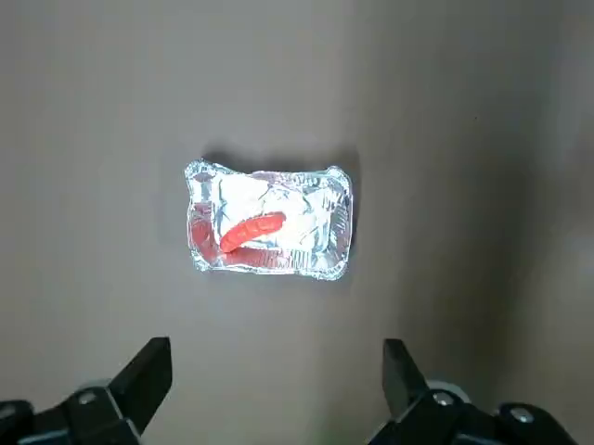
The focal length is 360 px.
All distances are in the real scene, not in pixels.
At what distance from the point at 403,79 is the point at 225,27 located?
0.814ft

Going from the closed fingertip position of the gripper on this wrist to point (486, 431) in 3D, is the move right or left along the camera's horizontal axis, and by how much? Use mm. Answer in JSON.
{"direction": "right", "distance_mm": 56}

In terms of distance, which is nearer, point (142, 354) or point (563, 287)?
point (142, 354)

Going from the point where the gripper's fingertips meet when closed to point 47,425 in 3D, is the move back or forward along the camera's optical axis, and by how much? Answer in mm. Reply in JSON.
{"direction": "back", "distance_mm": 62}

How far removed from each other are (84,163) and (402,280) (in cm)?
50.1

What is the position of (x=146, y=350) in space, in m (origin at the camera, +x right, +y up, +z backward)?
(-0.055, -0.044, -0.129)

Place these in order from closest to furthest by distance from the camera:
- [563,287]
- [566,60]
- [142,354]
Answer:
1. [142,354]
2. [566,60]
3. [563,287]

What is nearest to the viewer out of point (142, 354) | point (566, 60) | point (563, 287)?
point (142, 354)

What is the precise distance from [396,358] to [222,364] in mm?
521

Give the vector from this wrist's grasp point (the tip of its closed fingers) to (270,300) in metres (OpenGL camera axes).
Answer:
(-0.035, -0.063, -0.404)

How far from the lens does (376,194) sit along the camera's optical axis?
518 millimetres

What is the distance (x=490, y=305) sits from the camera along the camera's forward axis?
546 mm

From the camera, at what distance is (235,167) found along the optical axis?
51.8 centimetres

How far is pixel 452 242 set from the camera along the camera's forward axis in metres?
0.528

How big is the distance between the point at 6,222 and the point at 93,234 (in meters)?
0.135

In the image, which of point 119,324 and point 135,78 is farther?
point 119,324

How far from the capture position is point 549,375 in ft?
1.851

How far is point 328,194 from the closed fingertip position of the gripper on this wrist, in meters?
0.361

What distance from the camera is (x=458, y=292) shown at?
1.783 feet

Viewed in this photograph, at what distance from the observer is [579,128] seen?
489mm

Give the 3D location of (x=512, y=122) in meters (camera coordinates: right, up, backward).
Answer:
(0.295, 0.144, -0.491)

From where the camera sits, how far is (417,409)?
0.094 m

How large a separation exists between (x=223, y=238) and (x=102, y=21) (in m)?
0.336

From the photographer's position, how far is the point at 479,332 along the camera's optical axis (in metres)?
0.555

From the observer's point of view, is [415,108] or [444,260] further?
[444,260]

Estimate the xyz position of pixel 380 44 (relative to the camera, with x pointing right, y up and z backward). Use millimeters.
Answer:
(109, 245, -477)
